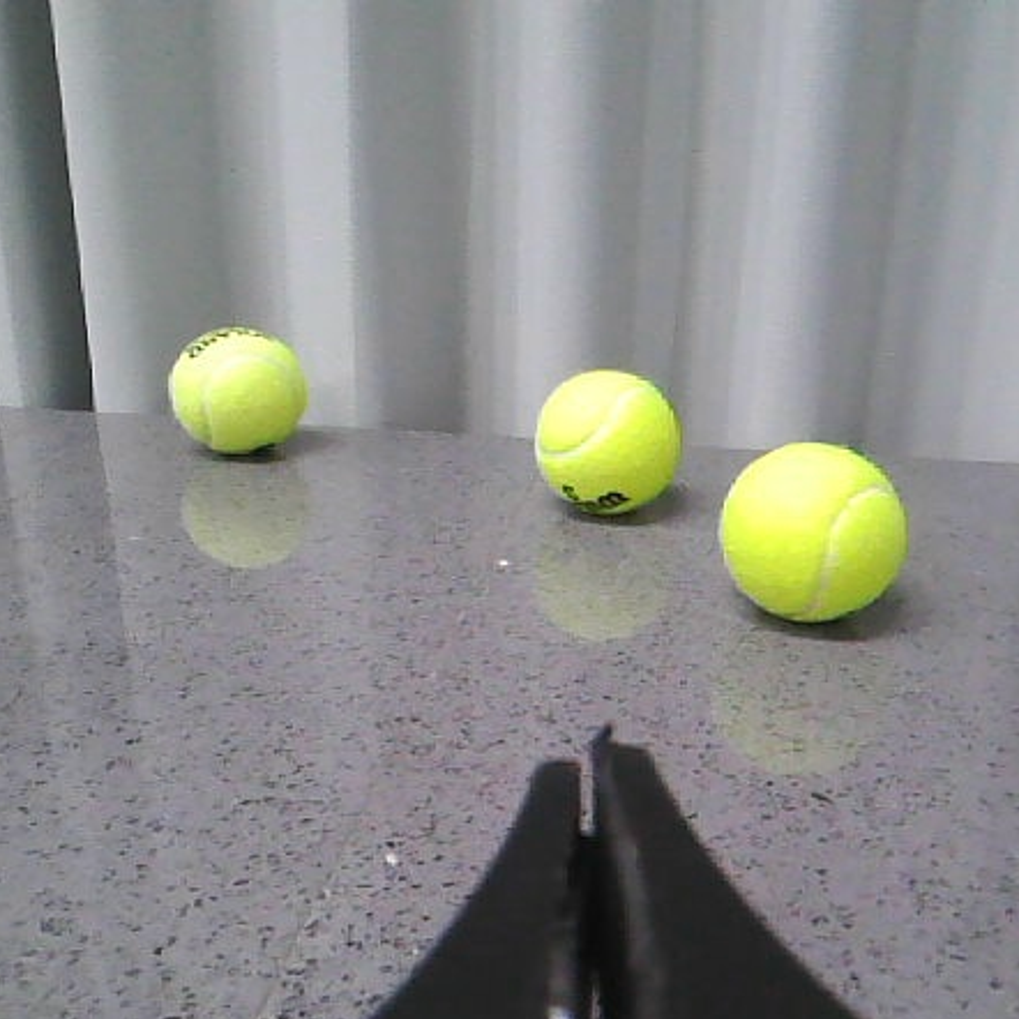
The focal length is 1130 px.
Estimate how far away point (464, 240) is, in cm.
66.6
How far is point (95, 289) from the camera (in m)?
0.671
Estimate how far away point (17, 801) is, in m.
0.301
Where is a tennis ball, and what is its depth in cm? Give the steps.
Pixel: (814, 529)
Opposite edges: (728, 568), (895, 495)
Size in pixels = √((895 − 728)² + (568 − 495)²) = 182 px
Physical size ≈ 6.5 cm
Distance from the camera = focal length × physical size / size in pixels = 1130 × 6.5 / 182 = 40.4 cm
